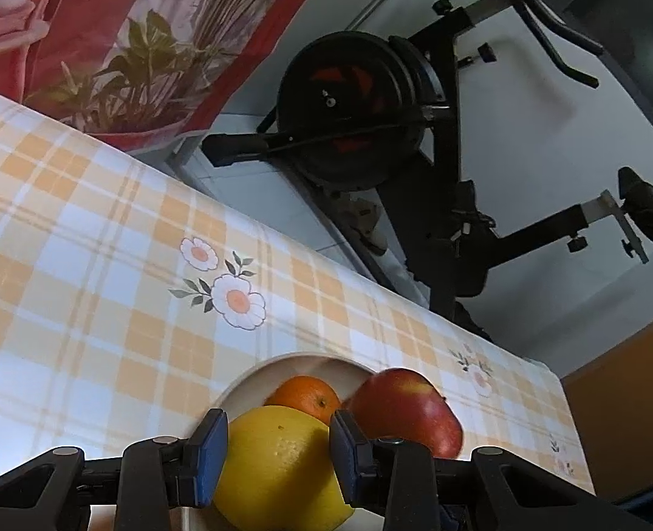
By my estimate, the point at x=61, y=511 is 60 millimeters from the camera.
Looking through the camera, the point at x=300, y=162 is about 1372 millimeters away.
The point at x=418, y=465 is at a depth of 90 millimeters.
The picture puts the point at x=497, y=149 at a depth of 1318 millimeters.
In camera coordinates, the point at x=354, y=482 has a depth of 102 millimeters.
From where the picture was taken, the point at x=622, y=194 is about 892 millimeters away.
